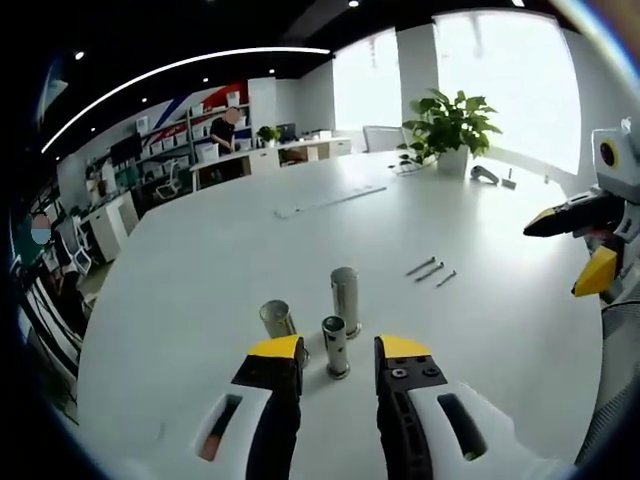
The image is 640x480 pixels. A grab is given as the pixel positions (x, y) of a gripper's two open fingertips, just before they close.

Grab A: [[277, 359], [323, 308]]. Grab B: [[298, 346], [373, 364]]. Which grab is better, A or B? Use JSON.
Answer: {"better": "B", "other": "misses"}

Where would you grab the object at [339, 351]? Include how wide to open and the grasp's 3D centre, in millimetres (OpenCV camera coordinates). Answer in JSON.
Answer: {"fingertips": [[316, 349], [356, 355]], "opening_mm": 28, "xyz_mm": [2, 72, 129]}

